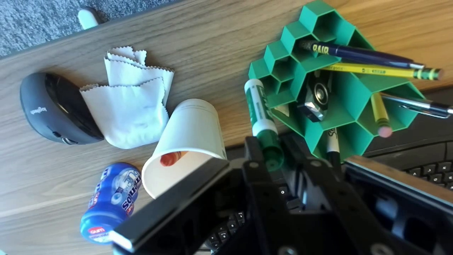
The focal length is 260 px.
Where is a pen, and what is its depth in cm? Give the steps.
Position in the image: (260, 106)
Edges: (252, 128), (274, 121)
Size in pixels = √((274 - 252)² + (128 - 121)²) = 23 px
Actual size ≈ 1.6 cm
Distance from the camera = focal length × actual size / size in pixels = 260 × 1.6 / 23 = 18.1 cm
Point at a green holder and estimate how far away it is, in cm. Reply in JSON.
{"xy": [357, 102], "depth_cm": 22.8}
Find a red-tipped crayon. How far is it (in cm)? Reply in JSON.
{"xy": [171, 158], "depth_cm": 23.3}
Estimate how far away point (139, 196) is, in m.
0.421
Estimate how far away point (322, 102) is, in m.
0.242
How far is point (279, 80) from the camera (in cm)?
25.1
